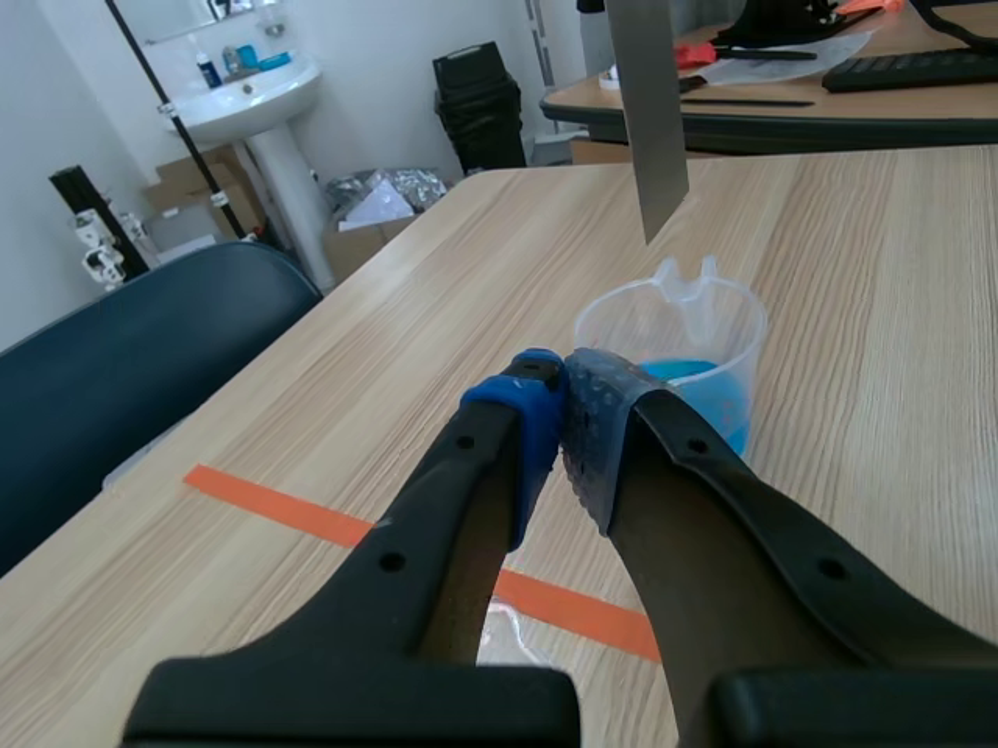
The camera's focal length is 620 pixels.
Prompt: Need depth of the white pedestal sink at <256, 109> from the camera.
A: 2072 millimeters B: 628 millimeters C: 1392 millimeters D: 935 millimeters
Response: A

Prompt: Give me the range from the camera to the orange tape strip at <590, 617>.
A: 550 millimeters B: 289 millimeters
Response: B

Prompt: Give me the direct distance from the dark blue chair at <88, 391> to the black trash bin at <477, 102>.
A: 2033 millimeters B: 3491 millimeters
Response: A

